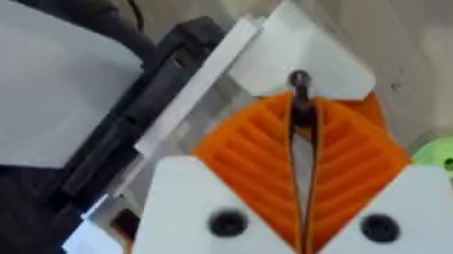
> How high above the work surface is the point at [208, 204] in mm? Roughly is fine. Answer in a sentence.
Its height is 303 mm.
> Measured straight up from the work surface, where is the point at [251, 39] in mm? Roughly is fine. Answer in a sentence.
It's 190 mm up.
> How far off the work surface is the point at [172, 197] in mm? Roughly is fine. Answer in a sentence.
Its height is 302 mm.
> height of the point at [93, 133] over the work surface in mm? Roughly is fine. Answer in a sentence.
Its height is 200 mm.
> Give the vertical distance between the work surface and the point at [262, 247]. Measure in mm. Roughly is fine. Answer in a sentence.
It's 314 mm up.
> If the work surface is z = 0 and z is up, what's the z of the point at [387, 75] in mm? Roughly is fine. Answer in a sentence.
Its height is 0 mm.
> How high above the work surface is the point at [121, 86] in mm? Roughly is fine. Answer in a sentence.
It's 198 mm up.
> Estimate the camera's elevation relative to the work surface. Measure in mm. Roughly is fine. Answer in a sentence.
The camera is at 398 mm.
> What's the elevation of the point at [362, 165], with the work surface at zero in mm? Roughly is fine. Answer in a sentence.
Its height is 284 mm.
